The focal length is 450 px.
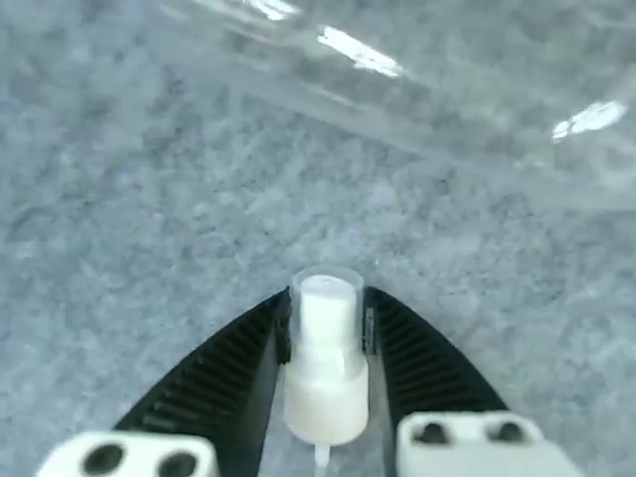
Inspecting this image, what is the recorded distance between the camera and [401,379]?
9.1 centimetres

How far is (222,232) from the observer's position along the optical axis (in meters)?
0.115

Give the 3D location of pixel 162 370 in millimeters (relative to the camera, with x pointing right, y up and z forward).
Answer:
(-46, -39, 133)

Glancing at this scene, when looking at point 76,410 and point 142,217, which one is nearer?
point 142,217

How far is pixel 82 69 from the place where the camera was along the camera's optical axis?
101mm

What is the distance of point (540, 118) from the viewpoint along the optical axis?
0.327 ft

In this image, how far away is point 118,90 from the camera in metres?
0.103

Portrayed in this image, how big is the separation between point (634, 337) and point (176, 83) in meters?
0.132

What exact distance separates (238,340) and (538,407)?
0.090 metres

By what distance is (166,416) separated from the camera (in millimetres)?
85

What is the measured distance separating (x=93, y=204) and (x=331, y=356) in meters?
0.072

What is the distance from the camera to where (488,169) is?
0.343 feet

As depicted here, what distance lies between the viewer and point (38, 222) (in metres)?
0.117

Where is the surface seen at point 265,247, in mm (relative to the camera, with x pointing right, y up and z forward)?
(-14, -2, 116)

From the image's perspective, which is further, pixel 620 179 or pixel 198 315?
pixel 198 315

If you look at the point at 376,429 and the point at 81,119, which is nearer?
the point at 81,119

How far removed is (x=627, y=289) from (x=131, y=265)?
0.422 feet

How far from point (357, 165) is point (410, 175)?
0.042 feet

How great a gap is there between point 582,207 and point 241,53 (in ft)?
0.283

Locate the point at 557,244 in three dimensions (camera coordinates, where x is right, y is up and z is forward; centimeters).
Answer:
(5.9, -0.1, 11.1)

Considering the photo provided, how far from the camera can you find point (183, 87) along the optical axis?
0.101m
